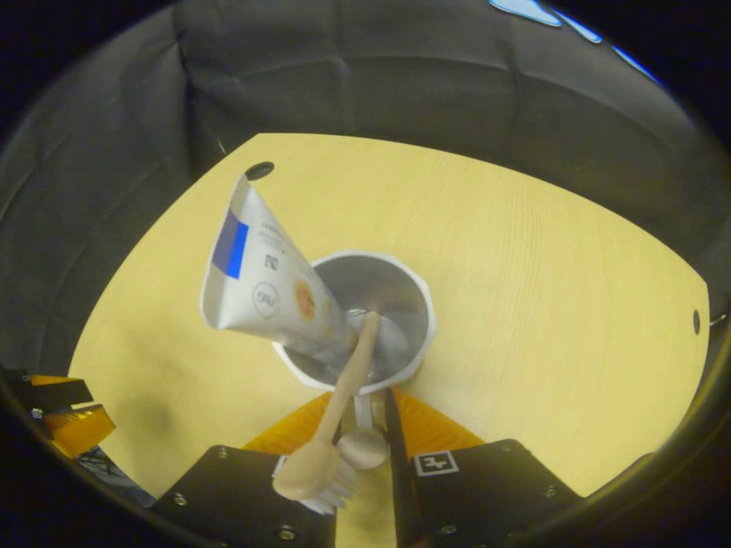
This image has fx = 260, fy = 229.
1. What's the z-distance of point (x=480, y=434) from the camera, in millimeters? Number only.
164
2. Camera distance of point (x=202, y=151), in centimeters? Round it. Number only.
57
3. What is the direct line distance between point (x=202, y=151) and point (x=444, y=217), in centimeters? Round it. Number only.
72
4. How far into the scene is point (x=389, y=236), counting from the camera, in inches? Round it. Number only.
12
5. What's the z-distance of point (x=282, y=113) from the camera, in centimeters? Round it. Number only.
48
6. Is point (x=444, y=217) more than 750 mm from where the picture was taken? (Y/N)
N
